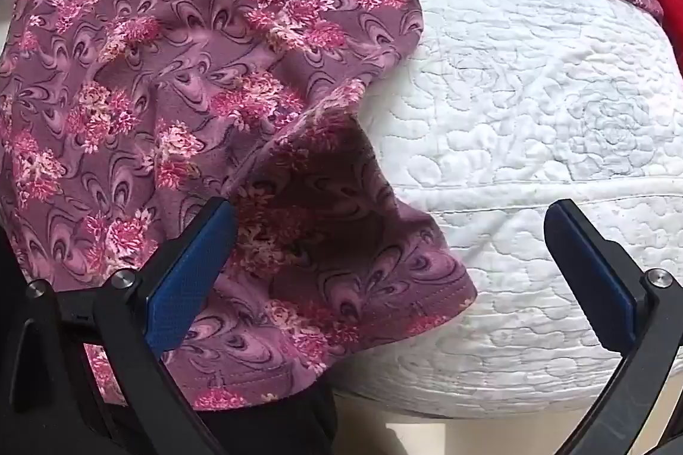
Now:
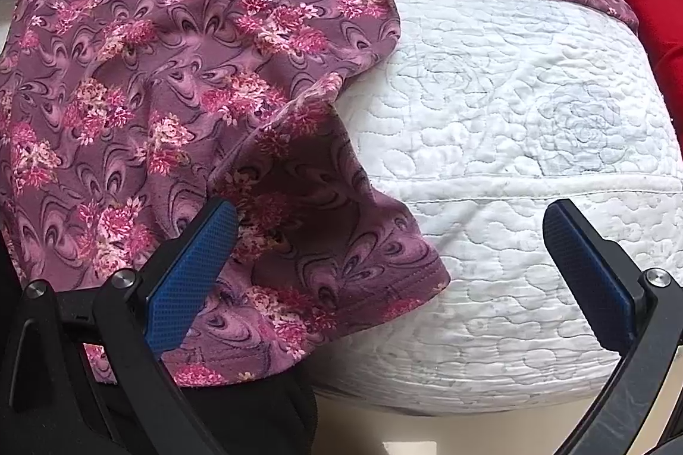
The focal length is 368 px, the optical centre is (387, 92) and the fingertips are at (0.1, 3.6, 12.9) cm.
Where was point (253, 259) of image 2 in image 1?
[271, 274]
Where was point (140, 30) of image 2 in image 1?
[143, 27]
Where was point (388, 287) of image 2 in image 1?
[414, 303]
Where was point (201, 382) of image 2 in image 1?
[223, 405]
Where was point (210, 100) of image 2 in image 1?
[220, 103]
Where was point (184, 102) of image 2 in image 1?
[192, 106]
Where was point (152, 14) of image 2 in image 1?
[156, 9]
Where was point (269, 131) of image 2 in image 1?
[286, 145]
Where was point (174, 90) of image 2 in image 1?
[181, 94]
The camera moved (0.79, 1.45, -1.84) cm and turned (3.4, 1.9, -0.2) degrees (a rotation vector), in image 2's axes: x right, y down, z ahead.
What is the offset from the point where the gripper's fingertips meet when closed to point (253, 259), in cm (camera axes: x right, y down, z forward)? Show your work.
In image 1: (271, 274)
Lens distortion: significant, but it mostly cancels in the depth
Corrected for the turn = (271, 274) rotated by (-3.4, -1.9, 0.2) degrees = (253, 304)
Disparity in y = 304 - 259 = 45 px
Pixels from centre = 304 - 92 = 212 px
Depth = (focal length * move down - pixels from centre * move ahead) / disparity = (368 * 1.45 - 212 * (-1.84)) / 45 = (533.6 - (-390.08)) / 45 = 923.68 / 45 = 20.5 cm
Right of the camera ≈ -8.5 cm
Down from the camera ≈ 10.6 cm
From the fingertips = (right, down, depth) - fingertips = (-8.5, 10.6, 20.5) - (0.1, 3.6, 12.9) = (-8.6, 7.0, 7.6) cm
Between the fingers? no
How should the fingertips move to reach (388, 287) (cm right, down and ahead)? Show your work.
In image 1: (414, 303)
Lens distortion: too large to triangulate
Depth by eye ≈ 18.7 cm
Right of the camera ≈ 0.1 cm
Down from the camera ≈ 11.0 cm
From the fingertips = (right, down, depth) - fingertips = (0.1, 11.0, 18.7) - (0.1, 3.6, 12.9) = (0.0, 7.4, 5.8) cm
Between the fingers? no
